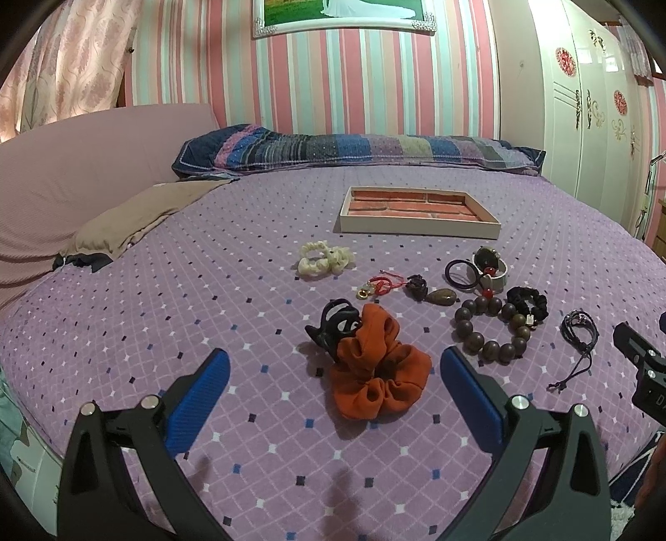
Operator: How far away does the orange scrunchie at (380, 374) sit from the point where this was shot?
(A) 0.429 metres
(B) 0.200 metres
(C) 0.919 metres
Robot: B
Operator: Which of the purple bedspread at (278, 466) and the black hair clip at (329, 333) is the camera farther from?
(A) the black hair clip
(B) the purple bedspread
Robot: A
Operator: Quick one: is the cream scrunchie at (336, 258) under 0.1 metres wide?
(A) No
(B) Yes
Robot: B
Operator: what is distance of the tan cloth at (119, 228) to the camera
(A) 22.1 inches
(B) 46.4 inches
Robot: A
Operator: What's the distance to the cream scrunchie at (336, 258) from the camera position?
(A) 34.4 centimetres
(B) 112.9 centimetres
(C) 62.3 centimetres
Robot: A
